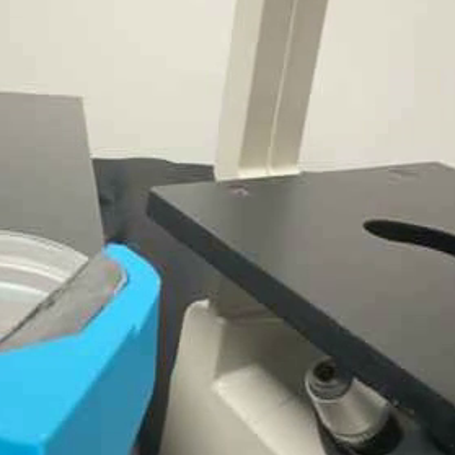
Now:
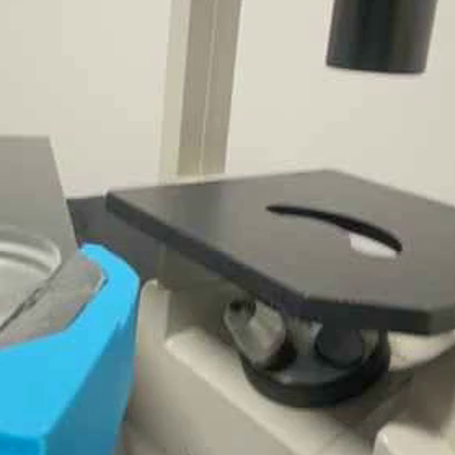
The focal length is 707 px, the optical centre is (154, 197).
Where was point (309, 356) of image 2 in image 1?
[419, 442]
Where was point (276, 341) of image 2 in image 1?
[376, 424]
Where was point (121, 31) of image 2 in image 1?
out of view
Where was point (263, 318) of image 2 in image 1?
[360, 391]
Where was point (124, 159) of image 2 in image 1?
[168, 119]
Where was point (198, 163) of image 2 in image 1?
[266, 152]
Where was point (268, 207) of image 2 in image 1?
[368, 226]
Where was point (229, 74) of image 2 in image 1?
[315, 35]
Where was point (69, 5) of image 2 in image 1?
out of view
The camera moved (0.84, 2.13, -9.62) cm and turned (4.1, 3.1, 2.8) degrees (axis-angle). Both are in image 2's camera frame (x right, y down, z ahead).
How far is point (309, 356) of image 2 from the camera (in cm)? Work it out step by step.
Match in image 1: (419, 442)
Lens distortion: small
Without the rotation = (419, 442) rotated by (-4.1, -3.1, -2.8) degrees = (396, 482)
Disparity in y = 482 − 356 = 126 px
Pixels from centre = 482 − 197 = 285 px
Depth = (focal length × move down − pixels from centre × move ahead) / disparity = (707 × 2.13 − 285 × (-9.62)) / 126 = (1505.91 − (-2741.7)) / 126 = 4247.61 / 126 = 33.7 cm
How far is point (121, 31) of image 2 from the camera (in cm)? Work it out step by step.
Match in image 1: out of view, so can't triangulate
Depth by eye ≈ 104.0 cm
